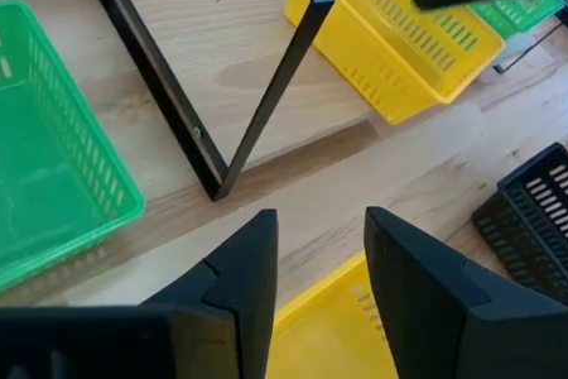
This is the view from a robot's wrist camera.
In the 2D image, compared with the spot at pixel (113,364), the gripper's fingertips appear higher.
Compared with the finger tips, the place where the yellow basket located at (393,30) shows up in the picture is higher.
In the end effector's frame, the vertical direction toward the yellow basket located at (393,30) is up.
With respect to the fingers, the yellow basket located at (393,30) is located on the right.
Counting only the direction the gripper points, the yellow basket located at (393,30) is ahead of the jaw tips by 303 millimetres.
